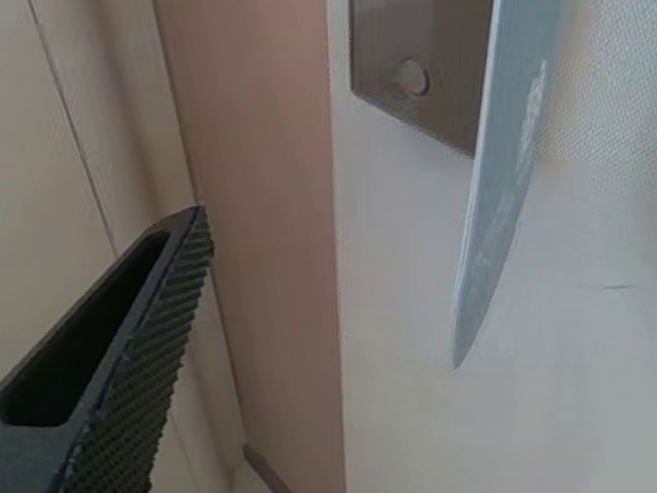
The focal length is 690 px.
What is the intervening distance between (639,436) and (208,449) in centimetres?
76.0

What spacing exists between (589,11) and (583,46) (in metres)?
0.012

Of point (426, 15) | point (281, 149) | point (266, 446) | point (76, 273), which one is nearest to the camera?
point (426, 15)

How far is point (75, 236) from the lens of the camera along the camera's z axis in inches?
25.79

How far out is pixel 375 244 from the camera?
382 millimetres

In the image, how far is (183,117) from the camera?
68.6 cm

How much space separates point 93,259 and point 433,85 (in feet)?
1.649

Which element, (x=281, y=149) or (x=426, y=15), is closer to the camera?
(x=426, y=15)

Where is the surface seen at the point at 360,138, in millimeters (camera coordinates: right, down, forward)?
(16, -54, 348)

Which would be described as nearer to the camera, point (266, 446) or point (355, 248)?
point (355, 248)

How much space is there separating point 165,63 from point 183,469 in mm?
552

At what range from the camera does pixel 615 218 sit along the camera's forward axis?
0.799 ft

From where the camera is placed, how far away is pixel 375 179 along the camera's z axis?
1.159 feet

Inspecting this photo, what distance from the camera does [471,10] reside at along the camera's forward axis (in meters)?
0.230

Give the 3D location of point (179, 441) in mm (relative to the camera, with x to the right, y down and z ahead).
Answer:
(-192, 254, 901)

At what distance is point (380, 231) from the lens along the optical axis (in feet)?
1.219

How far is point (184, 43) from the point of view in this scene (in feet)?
2.003

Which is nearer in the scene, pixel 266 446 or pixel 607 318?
pixel 607 318

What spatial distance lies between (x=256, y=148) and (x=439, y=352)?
0.281 metres

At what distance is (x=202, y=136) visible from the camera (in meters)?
0.668

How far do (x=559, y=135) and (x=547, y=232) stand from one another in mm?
44

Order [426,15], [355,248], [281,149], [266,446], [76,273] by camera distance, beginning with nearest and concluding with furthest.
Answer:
[426,15], [355,248], [281,149], [76,273], [266,446]

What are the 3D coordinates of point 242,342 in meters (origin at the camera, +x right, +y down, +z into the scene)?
(-0.106, 0.120, 0.865)
